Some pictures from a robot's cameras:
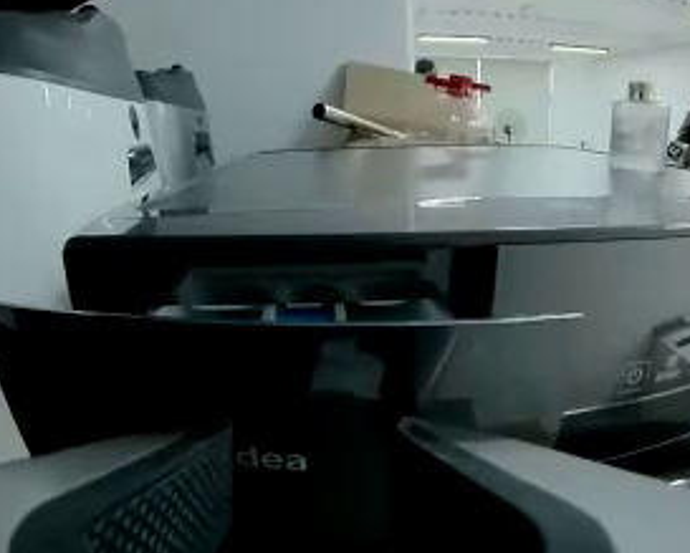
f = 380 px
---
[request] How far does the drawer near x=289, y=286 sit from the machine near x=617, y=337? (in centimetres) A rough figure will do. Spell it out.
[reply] Sixteen centimetres
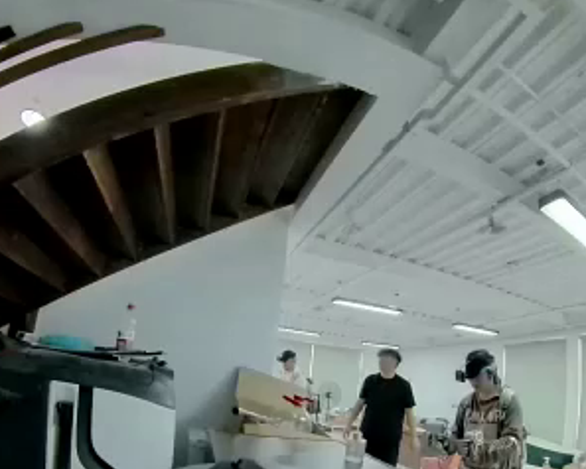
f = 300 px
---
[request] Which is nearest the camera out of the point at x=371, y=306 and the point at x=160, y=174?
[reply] The point at x=160, y=174
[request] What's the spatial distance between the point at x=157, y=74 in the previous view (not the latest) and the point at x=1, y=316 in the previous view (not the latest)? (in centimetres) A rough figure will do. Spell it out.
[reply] One hundred ten centimetres
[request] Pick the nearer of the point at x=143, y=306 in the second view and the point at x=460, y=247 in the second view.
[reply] The point at x=143, y=306 in the second view
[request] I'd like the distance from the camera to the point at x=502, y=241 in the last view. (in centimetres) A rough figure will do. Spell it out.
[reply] Two hundred ninety-five centimetres
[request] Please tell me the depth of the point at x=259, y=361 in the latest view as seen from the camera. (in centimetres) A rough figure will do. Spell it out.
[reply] Two hundred five centimetres
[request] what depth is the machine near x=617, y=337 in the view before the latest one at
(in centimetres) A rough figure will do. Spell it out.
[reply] Seventeen centimetres
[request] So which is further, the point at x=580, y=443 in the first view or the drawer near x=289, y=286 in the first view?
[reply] The point at x=580, y=443 in the first view
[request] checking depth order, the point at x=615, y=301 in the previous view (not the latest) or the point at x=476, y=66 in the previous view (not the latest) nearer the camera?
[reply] The point at x=615, y=301 in the previous view (not the latest)
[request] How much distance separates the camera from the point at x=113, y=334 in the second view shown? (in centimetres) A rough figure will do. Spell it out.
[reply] One hundred seventy-one centimetres
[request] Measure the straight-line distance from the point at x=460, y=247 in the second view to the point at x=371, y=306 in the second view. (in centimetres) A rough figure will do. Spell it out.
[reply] One hundred seventy-five centimetres
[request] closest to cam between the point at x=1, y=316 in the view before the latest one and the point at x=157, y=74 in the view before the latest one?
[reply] The point at x=1, y=316 in the view before the latest one
